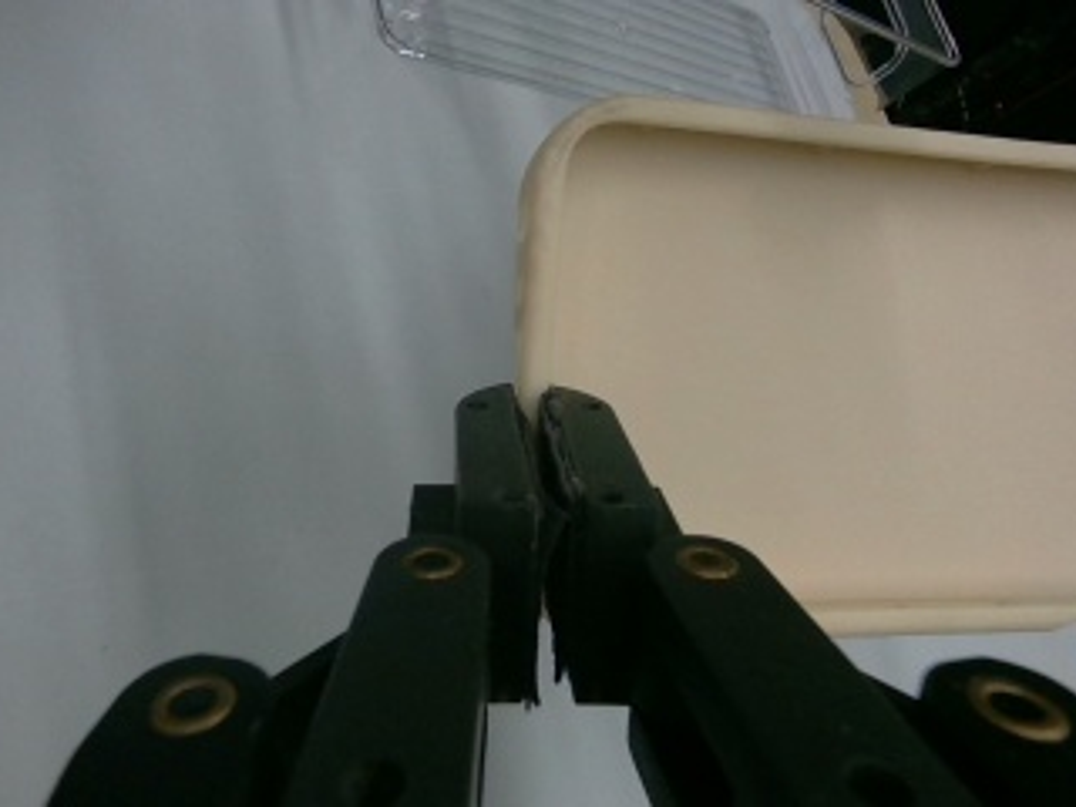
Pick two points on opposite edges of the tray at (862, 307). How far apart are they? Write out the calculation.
Real size ≈ 6.9 cm
Edges: (849, 126), (849, 633)
Size in the image = 633 − 126 = 507 px
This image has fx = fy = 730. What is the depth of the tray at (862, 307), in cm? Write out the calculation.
Distance = focal length × real size ÷ size in the image = 730 × 6.9 ÷ 507 = 9.9 cm
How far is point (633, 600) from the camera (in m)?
0.07
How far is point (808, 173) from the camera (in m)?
0.10
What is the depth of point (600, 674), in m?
0.07
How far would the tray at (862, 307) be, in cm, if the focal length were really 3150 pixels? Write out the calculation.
Distance = focal length × real size ÷ size in the image = 3150 × 6.9 ÷ 507 = 42.9 cm
